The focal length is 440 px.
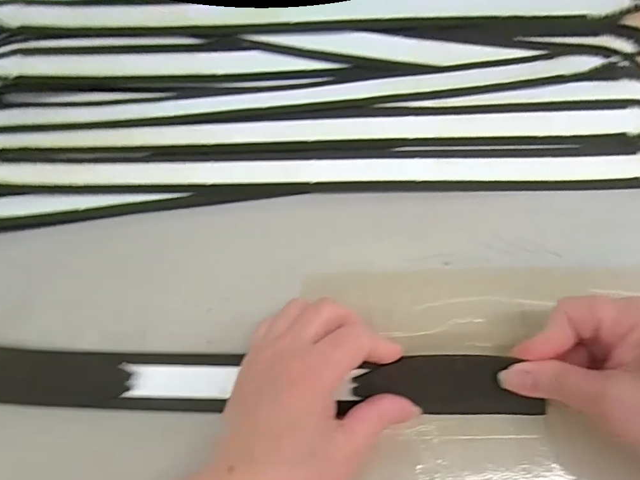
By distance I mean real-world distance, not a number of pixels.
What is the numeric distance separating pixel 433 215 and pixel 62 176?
28.4 centimetres

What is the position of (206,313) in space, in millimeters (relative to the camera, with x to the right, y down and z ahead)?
(-77, 50, 302)

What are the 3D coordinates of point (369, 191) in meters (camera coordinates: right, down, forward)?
(0.038, -0.037, 0.335)

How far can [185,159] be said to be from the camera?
0.355 m

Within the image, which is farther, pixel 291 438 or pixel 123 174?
pixel 123 174

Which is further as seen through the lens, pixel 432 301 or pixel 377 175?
pixel 377 175

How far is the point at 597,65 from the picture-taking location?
361 mm

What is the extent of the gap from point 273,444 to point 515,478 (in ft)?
0.473

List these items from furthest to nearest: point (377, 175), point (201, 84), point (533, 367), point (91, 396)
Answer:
1. point (201, 84)
2. point (377, 175)
3. point (91, 396)
4. point (533, 367)

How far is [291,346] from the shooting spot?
240mm

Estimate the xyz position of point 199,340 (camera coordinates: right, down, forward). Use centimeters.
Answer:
(-8.0, 6.6, 29.4)

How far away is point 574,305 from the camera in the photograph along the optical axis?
0.799 ft

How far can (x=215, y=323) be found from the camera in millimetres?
301

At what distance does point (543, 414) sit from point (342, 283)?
0.147m

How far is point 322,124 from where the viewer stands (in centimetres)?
36.5

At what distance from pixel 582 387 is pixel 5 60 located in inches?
19.21

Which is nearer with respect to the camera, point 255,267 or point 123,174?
point 255,267

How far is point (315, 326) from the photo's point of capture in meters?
0.249

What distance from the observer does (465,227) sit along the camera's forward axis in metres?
0.323

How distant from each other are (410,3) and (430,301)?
250 mm

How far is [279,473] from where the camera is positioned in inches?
8.07

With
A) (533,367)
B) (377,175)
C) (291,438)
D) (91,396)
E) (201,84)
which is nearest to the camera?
(291,438)

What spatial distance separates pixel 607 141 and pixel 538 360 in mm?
202
